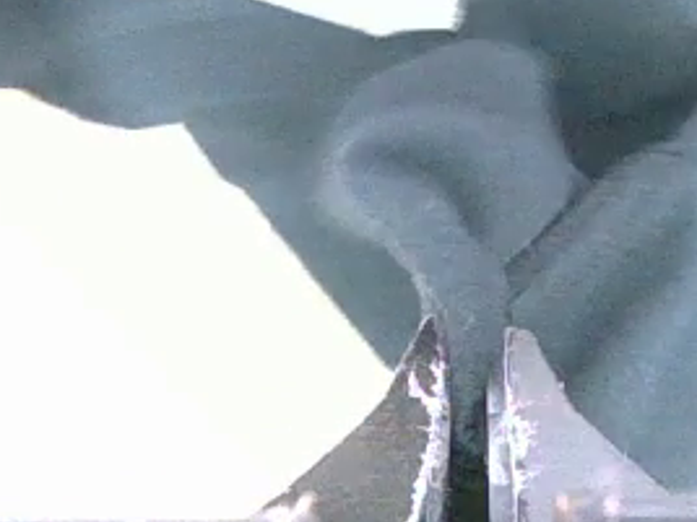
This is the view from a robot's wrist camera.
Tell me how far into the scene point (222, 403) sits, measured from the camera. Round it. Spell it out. twenty-nine centimetres
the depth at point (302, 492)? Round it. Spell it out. nine centimetres
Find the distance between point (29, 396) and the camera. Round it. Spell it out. thirty centimetres
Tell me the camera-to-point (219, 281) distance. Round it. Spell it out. twenty-eight centimetres
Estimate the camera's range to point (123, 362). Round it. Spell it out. twenty-nine centimetres
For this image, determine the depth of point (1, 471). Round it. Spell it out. thirty centimetres
